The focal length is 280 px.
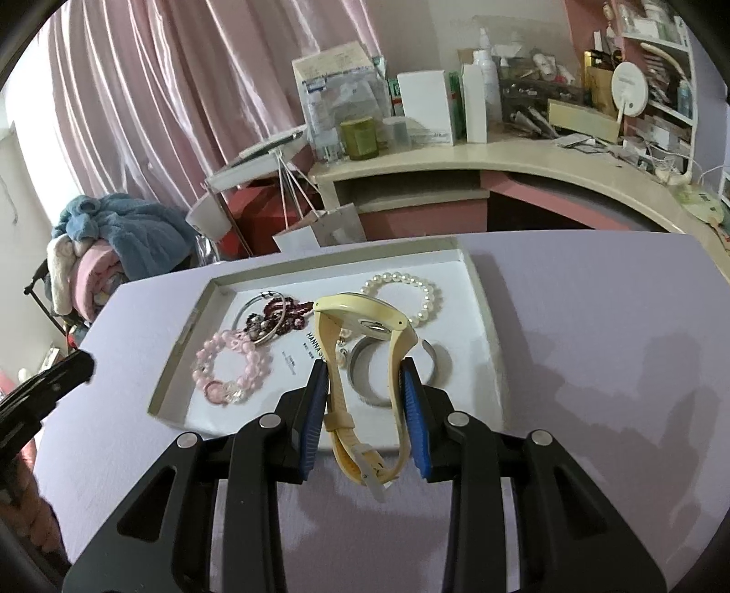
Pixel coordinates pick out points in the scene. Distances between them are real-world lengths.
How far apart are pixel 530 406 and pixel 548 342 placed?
2.29 inches

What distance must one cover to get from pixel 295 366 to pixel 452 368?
0.128 m

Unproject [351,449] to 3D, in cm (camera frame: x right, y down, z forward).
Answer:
(-0.5, 6.1, 10.1)

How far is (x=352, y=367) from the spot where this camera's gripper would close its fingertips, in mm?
87

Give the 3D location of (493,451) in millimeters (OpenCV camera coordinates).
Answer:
(34, 41, 61)

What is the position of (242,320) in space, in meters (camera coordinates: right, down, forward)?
(-0.134, 0.027, 0.289)

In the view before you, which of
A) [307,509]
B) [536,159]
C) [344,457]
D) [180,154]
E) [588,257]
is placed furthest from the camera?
[180,154]

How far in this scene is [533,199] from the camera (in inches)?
19.21

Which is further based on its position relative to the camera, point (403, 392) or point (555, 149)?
point (555, 149)

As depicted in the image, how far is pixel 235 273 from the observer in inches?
12.42

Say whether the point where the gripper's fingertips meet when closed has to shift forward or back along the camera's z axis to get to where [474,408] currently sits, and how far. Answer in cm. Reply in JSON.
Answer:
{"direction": "forward", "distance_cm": 4.0}

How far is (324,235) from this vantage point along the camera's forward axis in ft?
1.962

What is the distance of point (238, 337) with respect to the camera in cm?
25.8

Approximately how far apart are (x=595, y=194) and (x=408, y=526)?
2.129 ft

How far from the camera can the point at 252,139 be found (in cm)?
85.4

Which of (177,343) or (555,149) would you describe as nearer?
(177,343)

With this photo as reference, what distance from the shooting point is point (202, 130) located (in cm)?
74.6

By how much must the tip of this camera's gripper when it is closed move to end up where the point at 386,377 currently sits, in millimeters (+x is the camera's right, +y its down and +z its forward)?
(15, 24, 76)

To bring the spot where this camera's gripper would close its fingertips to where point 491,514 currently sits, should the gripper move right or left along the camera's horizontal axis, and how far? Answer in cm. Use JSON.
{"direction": "right", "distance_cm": 2.6}

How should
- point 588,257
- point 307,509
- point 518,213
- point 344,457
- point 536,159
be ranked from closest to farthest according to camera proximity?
point 344,457, point 307,509, point 588,257, point 536,159, point 518,213

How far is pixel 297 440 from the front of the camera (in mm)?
72

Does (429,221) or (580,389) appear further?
(429,221)

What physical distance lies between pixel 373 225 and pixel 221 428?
56.4cm

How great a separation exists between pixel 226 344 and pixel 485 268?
0.271 metres

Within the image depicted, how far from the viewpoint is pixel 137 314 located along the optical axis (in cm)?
37.3

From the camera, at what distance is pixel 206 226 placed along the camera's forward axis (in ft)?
1.911

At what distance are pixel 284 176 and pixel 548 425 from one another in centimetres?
61.1
